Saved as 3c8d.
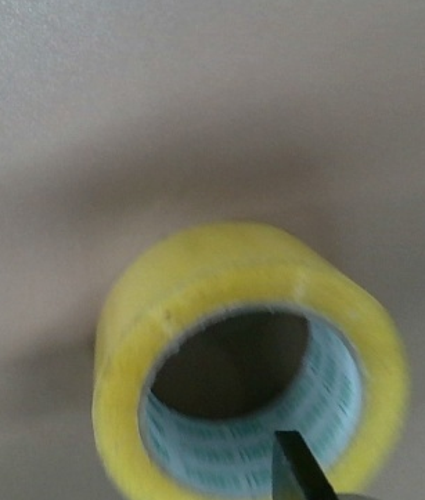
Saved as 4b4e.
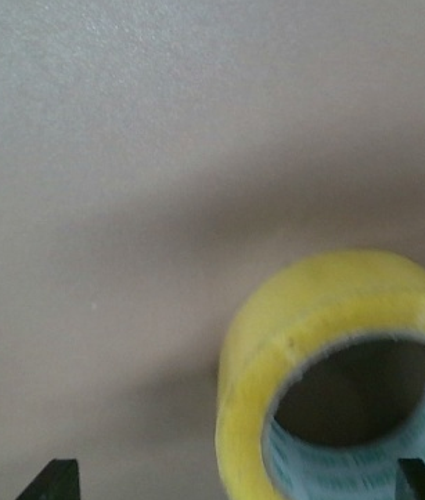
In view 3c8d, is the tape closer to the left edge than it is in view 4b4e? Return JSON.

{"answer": "yes"}

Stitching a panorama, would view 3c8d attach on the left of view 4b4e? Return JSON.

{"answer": "no"}

